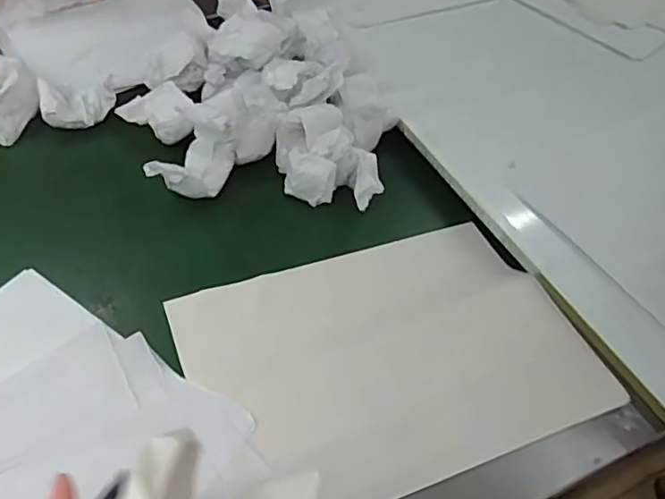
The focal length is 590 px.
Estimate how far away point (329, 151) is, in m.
0.806
